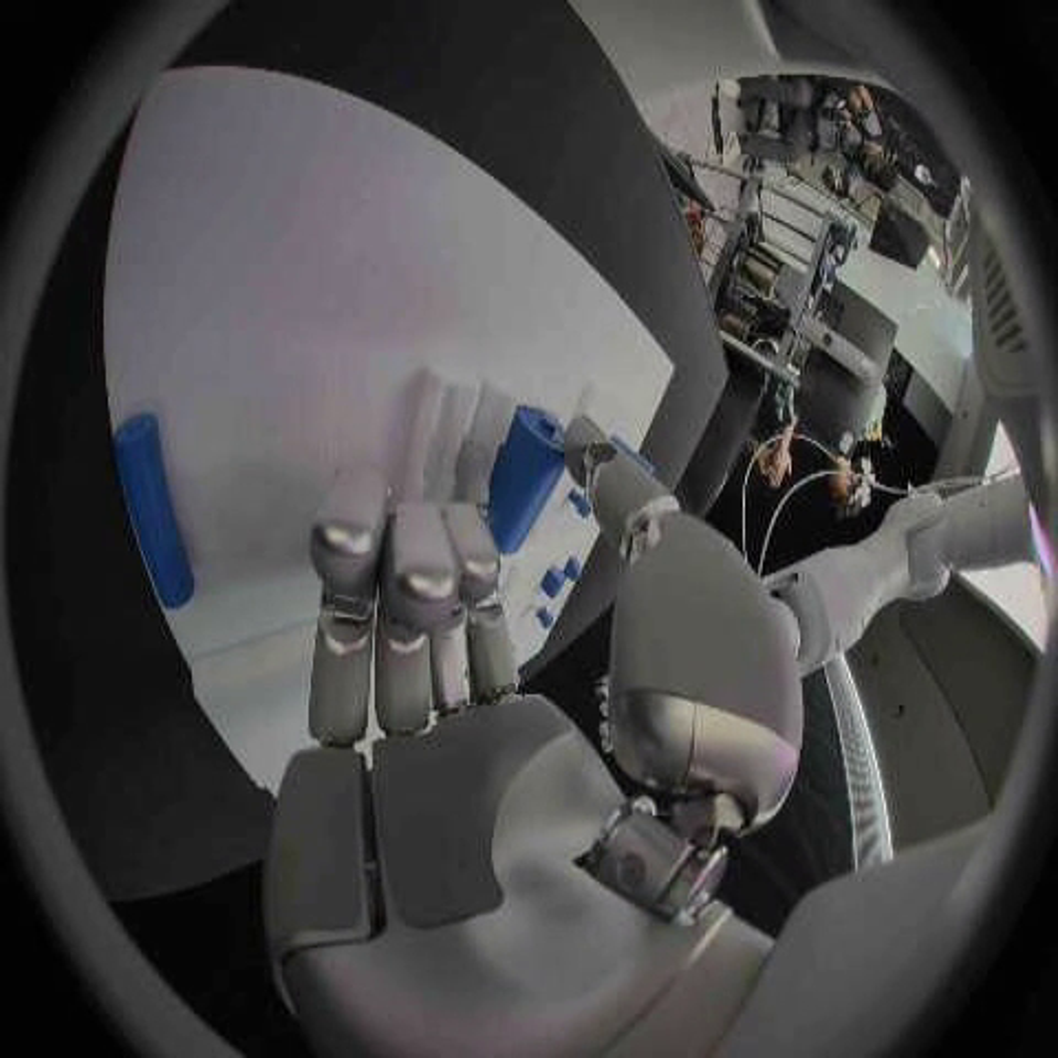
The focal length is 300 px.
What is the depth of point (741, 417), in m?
1.02
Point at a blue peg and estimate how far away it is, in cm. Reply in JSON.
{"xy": [525, 474], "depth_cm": 14.6}
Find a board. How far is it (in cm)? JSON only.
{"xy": [331, 267], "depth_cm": 6.7}
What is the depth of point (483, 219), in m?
0.09
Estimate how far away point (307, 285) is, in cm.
6.5
